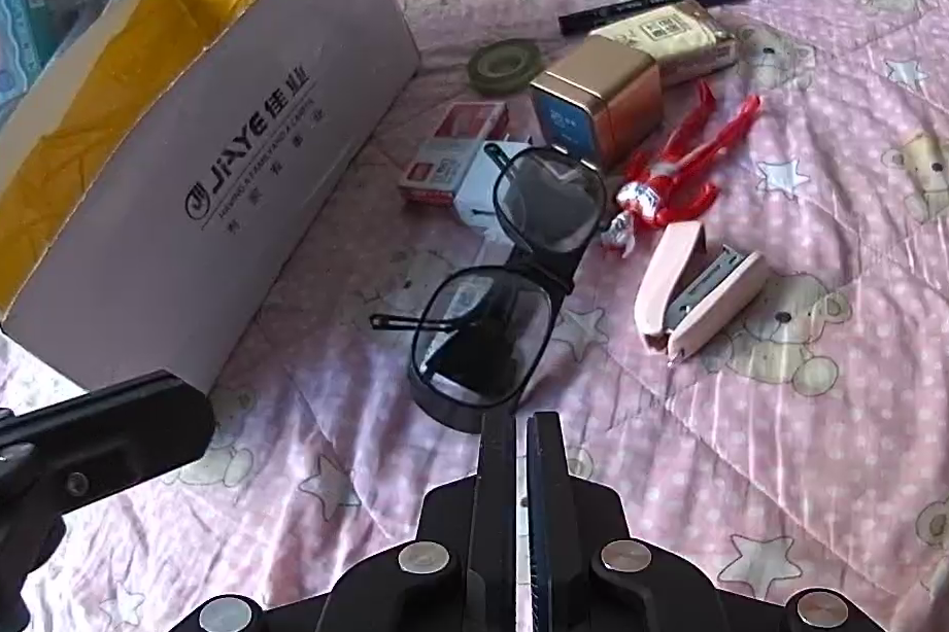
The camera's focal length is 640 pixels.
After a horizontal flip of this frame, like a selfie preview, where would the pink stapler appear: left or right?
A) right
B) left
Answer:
B
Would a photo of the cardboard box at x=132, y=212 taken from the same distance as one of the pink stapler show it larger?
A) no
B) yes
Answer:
B
